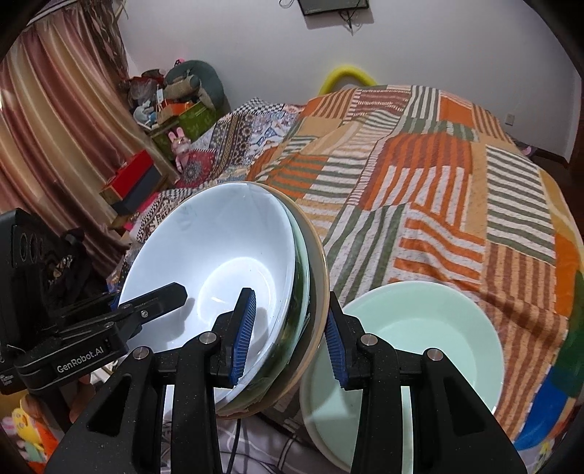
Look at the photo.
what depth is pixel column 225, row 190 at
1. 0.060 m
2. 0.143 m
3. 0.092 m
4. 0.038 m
2.
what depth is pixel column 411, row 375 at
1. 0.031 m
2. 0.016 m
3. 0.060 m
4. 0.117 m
3.
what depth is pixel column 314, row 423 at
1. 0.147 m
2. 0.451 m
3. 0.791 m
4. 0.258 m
1.
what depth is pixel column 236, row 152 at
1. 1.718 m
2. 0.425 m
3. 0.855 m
3.
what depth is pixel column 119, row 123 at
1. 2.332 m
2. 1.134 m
2.
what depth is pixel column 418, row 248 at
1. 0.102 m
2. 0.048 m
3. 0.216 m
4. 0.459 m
3.
